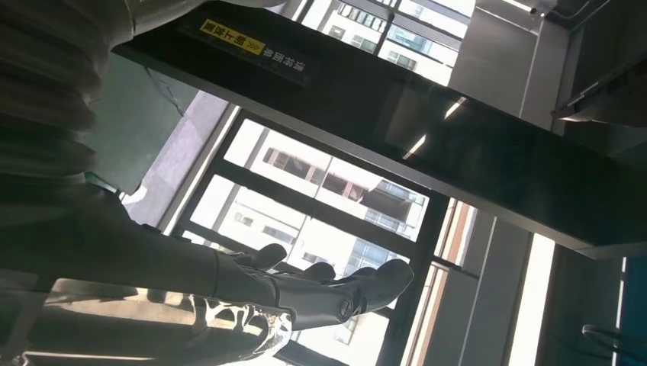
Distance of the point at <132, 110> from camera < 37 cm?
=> No.
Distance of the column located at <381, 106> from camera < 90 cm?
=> Yes.
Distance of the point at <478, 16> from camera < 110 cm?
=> No.
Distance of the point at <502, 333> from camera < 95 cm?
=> No.
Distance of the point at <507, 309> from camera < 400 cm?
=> Yes.
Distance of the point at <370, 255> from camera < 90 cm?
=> No.
